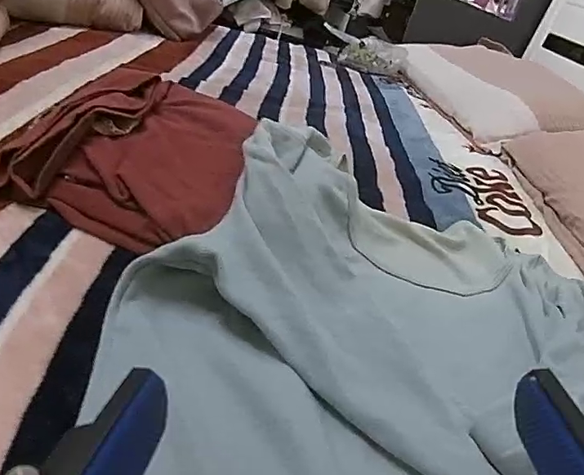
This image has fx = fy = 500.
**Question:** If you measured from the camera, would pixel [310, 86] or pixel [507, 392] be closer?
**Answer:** Comparing how far pixel [310, 86] and pixel [507, 392] are from the camera, the nearer is pixel [507, 392].

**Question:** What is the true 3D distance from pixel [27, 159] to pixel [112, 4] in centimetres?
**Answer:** The vector from pixel [27, 159] to pixel [112, 4] has a length of 69.0 centimeters.

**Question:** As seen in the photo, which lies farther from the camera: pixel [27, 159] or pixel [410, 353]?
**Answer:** Seen from the camera, of pixel [27, 159] and pixel [410, 353] the further one is pixel [27, 159].

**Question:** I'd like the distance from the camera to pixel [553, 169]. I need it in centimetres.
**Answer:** The photo places pixel [553, 169] at a depth of 70.1 centimeters.

